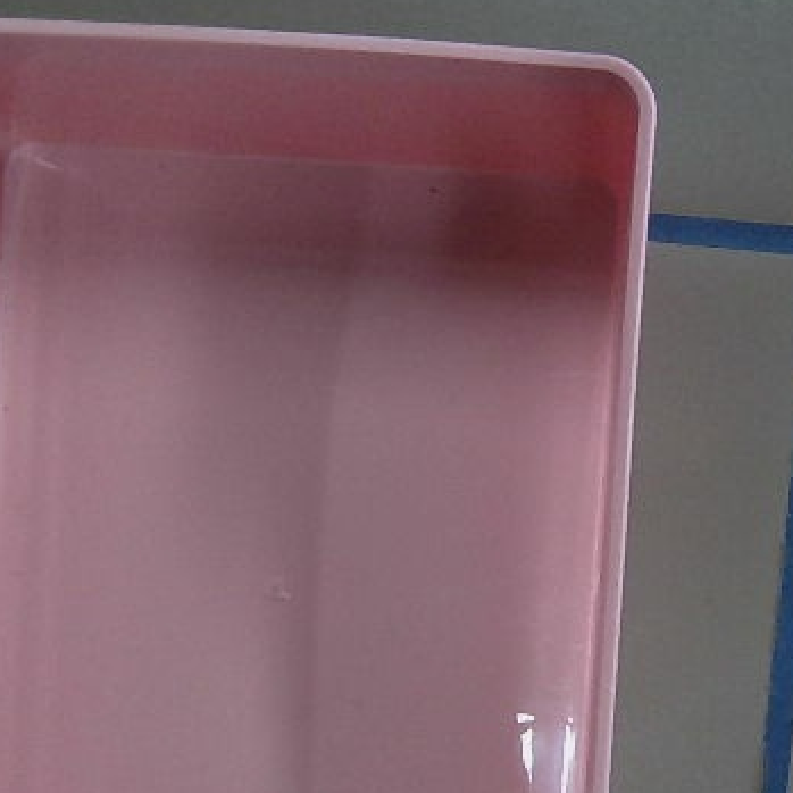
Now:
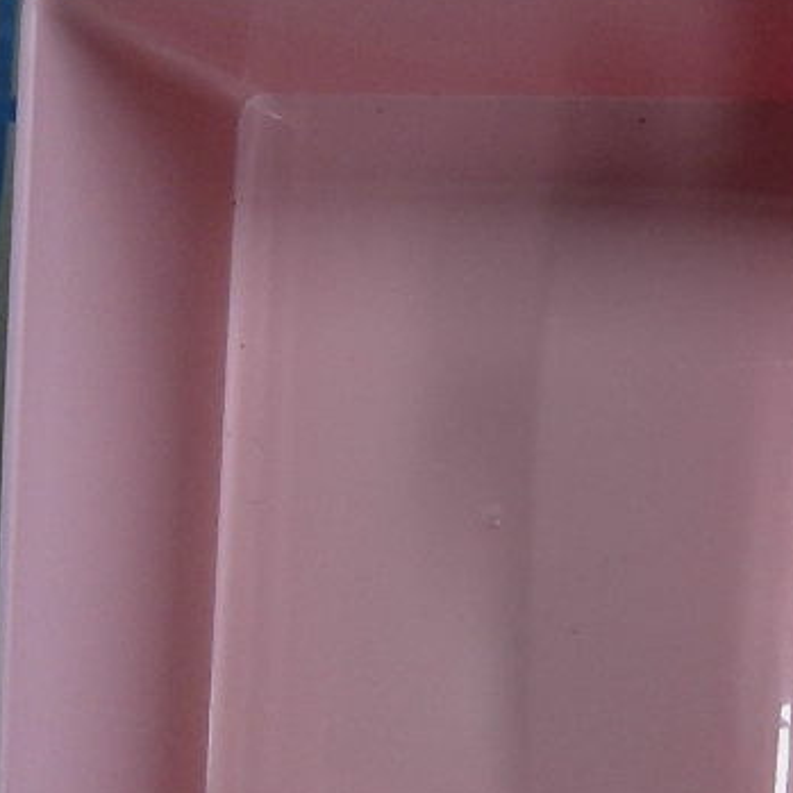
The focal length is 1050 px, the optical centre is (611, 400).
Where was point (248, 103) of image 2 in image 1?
[15, 152]
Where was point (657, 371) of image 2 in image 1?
[448, 439]
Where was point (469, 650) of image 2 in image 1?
[251, 724]
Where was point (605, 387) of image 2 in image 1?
[395, 455]
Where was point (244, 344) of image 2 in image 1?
[9, 405]
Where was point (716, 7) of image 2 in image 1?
[498, 98]
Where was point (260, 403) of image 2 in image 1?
[26, 468]
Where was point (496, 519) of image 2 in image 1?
[281, 588]
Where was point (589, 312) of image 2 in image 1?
[379, 379]
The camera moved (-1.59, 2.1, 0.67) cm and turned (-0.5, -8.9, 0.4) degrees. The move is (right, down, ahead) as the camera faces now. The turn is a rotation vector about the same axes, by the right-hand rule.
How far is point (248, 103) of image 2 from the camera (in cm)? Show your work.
Same point in image 1: (15, 152)
Lens distortion: small
Corrected for the turn = (15, 152) rotated by (0.5, 8.9, -0.4) degrees = (212, 164)
Shift in y = 164 − 103 = 61 px
Pixels from centre = 164 − 400 = -236 px
Depth = (focal length × move down − pixels from centre × move ahead) ÷ shift = (1050 × 2.1 − (-236) × 0.67) ÷ 61 = (2205 − (-158.12)) ÷ 61 = 2363.12 ÷ 61 = 38.7 cm
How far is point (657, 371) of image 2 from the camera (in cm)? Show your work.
Same point in image 1: (448, 439)
Lens distortion: small
Corrected for the turn = (448, 439) rotated by (0.5, 8.9, -0.4) degrees = (613, 430)
Shift in y = 430 − 371 = 59 px
Pixels from centre = 430 − 400 = 30 px
Depth = (focal length × move down − pixels from centre × move ahead) ÷ shift = (1050 × 2.1 − 30 × 0.67) ÷ 59 = (2205 − 20.1) ÷ 59 = 2184.9 ÷ 59 = 37.0 cm
